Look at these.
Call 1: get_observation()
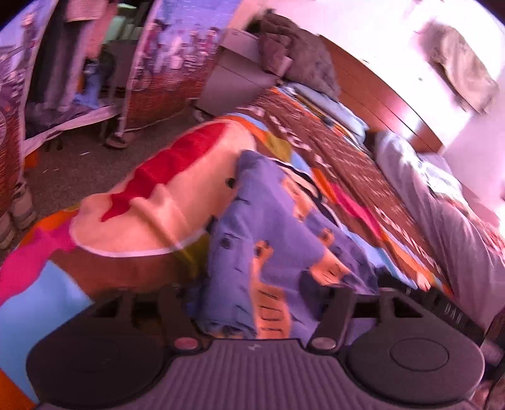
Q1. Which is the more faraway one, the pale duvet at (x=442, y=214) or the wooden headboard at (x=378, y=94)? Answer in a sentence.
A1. Looking at the pale duvet at (x=442, y=214) and the wooden headboard at (x=378, y=94), the one further back is the wooden headboard.

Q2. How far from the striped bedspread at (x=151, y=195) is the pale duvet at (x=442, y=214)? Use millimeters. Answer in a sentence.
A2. In the real scene, the pale duvet at (x=442, y=214) and the striped bedspread at (x=151, y=195) are separated by 1055 millimeters, point to point.

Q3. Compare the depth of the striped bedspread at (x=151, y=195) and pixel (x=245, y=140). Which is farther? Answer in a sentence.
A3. Of the striped bedspread at (x=151, y=195) and pixel (x=245, y=140), the more remote from the camera is pixel (x=245, y=140).

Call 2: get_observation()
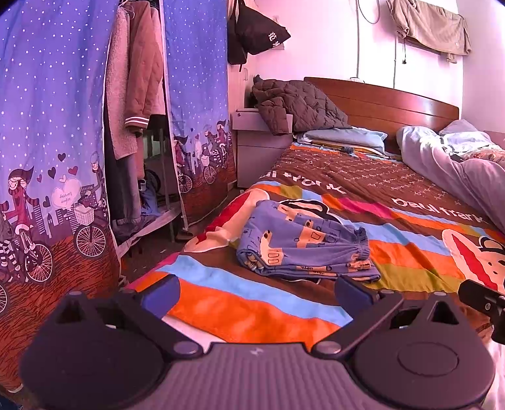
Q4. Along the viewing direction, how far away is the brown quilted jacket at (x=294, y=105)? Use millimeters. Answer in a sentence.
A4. The distance between the lens and the brown quilted jacket at (x=294, y=105) is 1545 millimeters.

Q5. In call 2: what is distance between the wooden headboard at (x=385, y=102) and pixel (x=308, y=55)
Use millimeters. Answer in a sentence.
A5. The wooden headboard at (x=385, y=102) and pixel (x=308, y=55) are 796 millimeters apart.

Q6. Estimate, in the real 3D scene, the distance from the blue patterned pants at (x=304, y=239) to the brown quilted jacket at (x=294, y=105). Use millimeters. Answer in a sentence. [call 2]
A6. From the blue patterned pants at (x=304, y=239) to the brown quilted jacket at (x=294, y=105) it is 1378 millimeters.

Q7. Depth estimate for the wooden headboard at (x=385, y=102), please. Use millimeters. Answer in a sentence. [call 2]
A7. The estimated depth of the wooden headboard at (x=385, y=102) from the camera is 1723 millimeters.

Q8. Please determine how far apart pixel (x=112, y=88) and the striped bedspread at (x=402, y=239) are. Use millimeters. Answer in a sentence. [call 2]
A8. As the crow flies, pixel (x=112, y=88) to the striped bedspread at (x=402, y=239) is 932 millimeters.

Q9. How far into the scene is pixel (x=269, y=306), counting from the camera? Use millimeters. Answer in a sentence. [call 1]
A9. The scene depth at pixel (x=269, y=306) is 144 millimeters.

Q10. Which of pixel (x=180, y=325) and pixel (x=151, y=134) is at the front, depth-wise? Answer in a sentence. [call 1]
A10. Between pixel (x=180, y=325) and pixel (x=151, y=134), the lens is nearest to pixel (x=180, y=325).

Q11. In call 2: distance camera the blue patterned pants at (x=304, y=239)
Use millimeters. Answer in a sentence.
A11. The camera sees the blue patterned pants at (x=304, y=239) at a depth of 398 millimeters.

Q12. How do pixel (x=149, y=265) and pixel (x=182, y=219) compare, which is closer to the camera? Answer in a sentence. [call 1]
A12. Weighing pixel (x=149, y=265) against pixel (x=182, y=219) for camera distance, the nearer is pixel (x=149, y=265).

